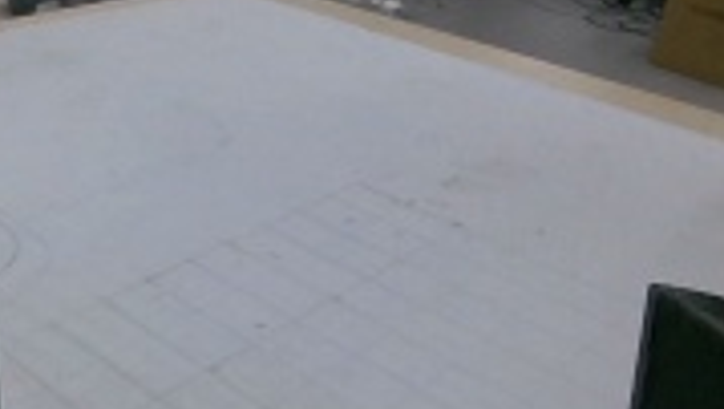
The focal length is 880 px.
Query: So how far is the spot at (511, 269) from the spot at (519, 10)? Report lengths in cm. No need to be exact. Spell it out.
Result: three hundred fifteen centimetres
Query: Which has the larger depth value, the spot at (511, 269) or the spot at (519, 10)?
Result: the spot at (519, 10)
Query: Nearer to camera: the spot at (147, 309), or the spot at (592, 281)?
Result: the spot at (147, 309)
Query: The spot at (309, 398) is how far from the camera? Report lengths in cm. No need to be exact. Spell it out.
Result: twenty-four centimetres
Query: If I'm looking through this camera, how far away is the spot at (669, 54)? Report lengths in cm. No need to be exact. Spell it out.
Result: two hundred eighty-eight centimetres
Query: How much distance separates the camera from the spot at (305, 172)? Report lengths in cm. No need to be exact. Spell it out.
Result: thirty-eight centimetres
